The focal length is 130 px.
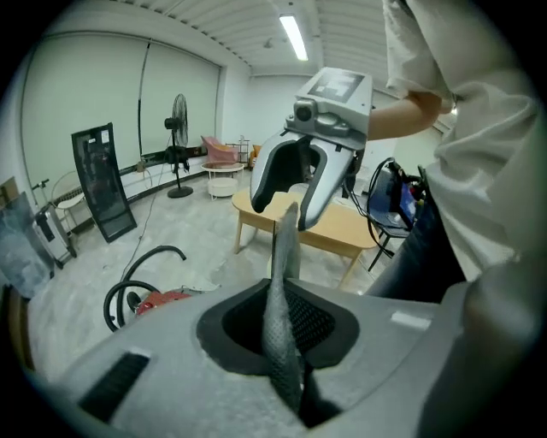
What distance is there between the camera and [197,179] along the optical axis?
7.957 feet

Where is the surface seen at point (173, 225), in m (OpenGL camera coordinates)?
(-1.054, -0.110, -1.163)

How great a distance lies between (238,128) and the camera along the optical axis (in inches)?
120.55

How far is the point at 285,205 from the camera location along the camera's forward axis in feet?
2.894

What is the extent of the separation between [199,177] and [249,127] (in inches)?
80.49

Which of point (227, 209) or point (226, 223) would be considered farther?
point (227, 209)

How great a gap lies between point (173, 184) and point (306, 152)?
2.695 m

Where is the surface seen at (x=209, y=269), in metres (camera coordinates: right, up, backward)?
(-0.466, -0.403, -0.845)

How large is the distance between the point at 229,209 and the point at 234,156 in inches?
55.68

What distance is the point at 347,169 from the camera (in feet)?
0.405

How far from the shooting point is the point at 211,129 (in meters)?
2.539

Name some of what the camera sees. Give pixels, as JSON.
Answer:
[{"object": "dust bag", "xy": [284, 249]}]

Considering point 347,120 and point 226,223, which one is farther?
point 226,223

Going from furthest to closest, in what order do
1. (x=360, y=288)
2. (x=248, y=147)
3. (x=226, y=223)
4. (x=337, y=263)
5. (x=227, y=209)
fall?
(x=248, y=147) > (x=227, y=209) > (x=226, y=223) > (x=337, y=263) > (x=360, y=288)

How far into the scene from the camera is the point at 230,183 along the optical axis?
6.020ft

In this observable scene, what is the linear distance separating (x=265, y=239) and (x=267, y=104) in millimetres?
3575

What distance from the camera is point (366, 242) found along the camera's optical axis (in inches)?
24.57

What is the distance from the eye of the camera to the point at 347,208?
3.311 ft
